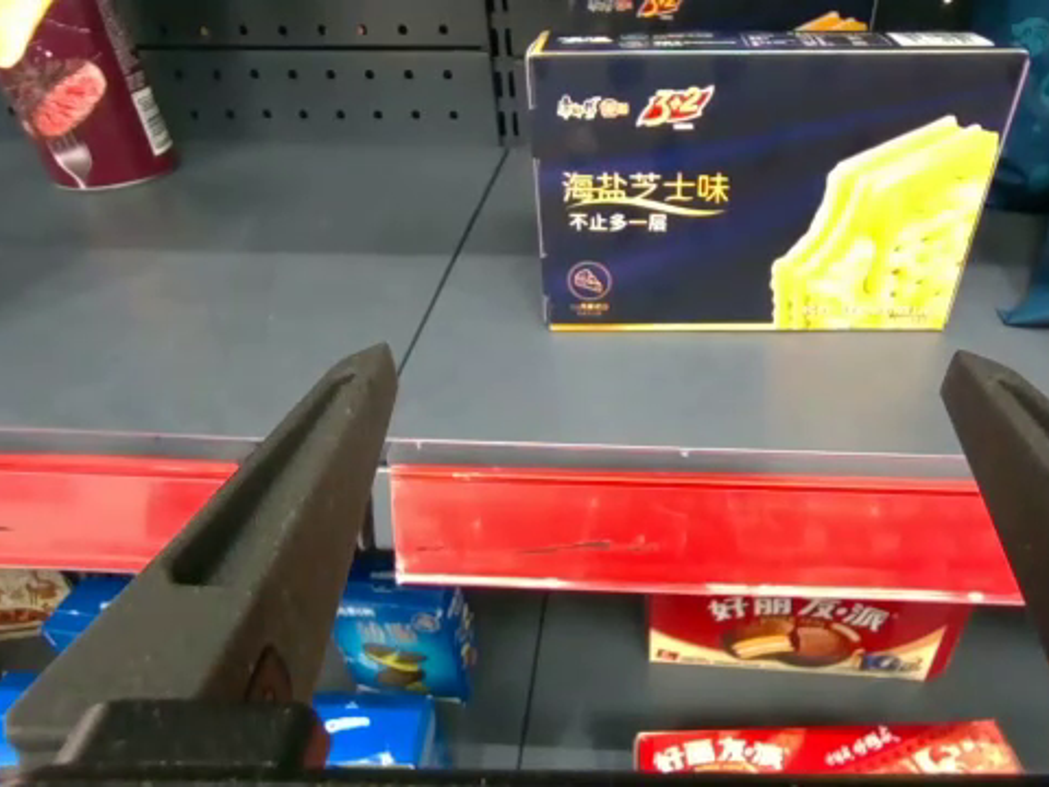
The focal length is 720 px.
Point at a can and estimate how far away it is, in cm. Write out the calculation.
Location: (55, 47)
Opposite edges: (13, 110), (134, 50)
Apparent span = √((134 − 13)² + (110 − 50)²) = 135 px
True span ≈ 6.6 cm
Depth = focal length × true span ÷ apparent span = 720 × 6.6 ÷ 135 = 35.2 cm
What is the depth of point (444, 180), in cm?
41.1
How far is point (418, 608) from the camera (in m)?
0.515
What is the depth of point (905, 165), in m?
0.246
